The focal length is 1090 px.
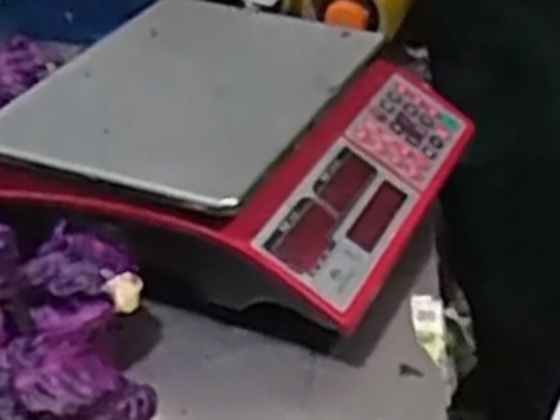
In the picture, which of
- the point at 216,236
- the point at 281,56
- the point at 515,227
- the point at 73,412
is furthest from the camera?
the point at 515,227

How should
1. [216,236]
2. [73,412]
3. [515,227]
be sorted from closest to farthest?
[73,412] → [216,236] → [515,227]

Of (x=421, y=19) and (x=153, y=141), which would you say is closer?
(x=153, y=141)

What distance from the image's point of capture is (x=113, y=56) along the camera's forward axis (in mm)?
880

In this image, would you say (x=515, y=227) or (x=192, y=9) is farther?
(x=515, y=227)

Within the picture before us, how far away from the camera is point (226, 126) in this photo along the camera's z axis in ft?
2.547

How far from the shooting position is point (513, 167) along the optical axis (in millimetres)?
1070

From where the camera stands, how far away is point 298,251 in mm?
753

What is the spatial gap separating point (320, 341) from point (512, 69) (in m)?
0.395

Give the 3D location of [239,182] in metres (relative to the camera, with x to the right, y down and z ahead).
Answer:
(-0.027, -0.019, 0.731)

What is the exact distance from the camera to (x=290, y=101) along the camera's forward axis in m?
0.824

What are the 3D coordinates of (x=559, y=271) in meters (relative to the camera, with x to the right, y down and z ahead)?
(0.279, 0.061, 1.079)

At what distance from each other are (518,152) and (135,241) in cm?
45.8

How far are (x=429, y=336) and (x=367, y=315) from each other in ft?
0.153

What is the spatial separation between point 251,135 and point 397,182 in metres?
0.139

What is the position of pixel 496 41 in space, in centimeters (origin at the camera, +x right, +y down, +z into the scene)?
(20.3, -15.8, 100.7)

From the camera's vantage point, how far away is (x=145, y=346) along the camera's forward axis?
2.537ft

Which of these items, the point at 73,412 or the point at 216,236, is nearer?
the point at 73,412

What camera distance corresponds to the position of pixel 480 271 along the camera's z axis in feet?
3.656

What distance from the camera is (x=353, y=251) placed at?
76.9cm

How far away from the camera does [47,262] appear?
2.349 ft

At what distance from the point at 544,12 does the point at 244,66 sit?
0.946ft

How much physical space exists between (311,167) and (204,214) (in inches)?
4.43
